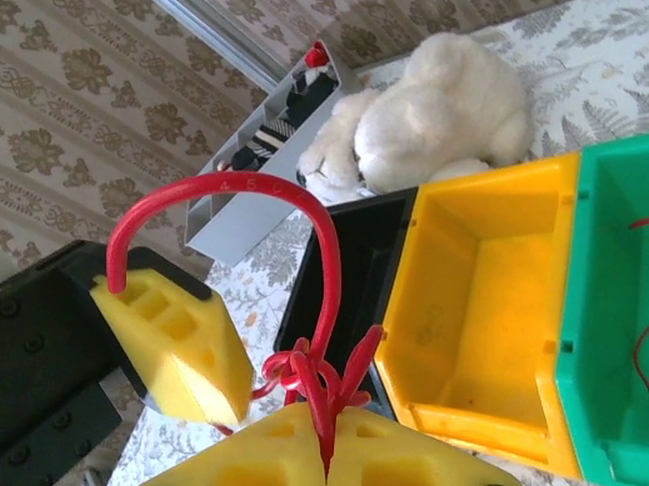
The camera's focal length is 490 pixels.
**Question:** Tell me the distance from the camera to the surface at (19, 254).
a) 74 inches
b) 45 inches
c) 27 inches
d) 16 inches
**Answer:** c

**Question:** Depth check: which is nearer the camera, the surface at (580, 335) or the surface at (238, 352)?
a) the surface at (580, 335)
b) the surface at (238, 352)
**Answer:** b

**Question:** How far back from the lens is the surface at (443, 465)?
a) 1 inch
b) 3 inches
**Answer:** b

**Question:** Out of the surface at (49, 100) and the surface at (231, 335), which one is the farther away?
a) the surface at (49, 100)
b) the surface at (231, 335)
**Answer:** a

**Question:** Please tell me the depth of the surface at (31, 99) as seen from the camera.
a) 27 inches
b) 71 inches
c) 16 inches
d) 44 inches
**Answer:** a

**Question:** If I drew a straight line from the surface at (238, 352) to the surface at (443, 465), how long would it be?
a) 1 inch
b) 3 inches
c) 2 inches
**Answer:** b

